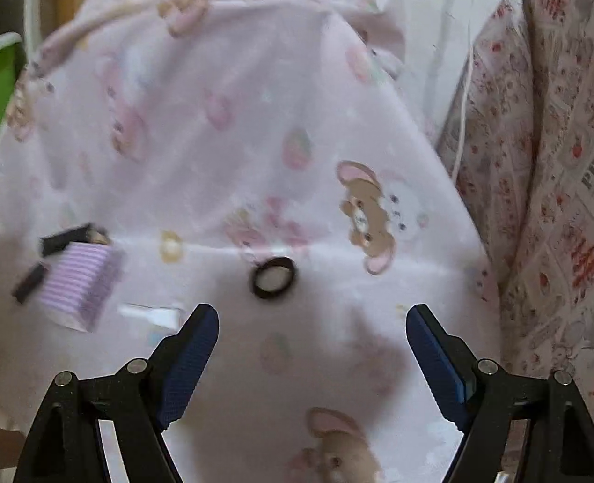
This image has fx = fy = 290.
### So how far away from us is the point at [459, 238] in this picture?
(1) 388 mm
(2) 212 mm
(2)

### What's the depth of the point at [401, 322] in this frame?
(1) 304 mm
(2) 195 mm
(2)

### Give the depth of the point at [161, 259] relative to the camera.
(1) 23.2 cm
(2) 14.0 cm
(1)

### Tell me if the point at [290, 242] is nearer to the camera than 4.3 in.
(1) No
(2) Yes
(1)

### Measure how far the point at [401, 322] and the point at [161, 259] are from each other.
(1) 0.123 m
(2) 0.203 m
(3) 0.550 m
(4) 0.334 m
(2)

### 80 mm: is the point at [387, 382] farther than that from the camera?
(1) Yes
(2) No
(1)

